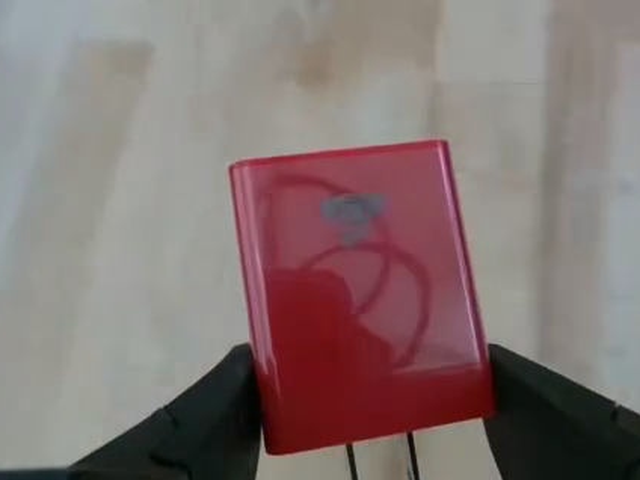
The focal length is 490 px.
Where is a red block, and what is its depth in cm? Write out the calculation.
Position in the image: (358, 295)
Opposite edges: (342, 149), (381, 436)
Size in pixels = √((381 − 342)² + (436 − 149)²) = 290 px
True size ≈ 5.7 cm
Depth = focal length × true size / size in pixels = 490 × 5.7 / 290 = 9.6 cm
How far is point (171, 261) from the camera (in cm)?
21.6
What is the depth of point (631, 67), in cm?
21.2
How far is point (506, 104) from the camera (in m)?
0.215
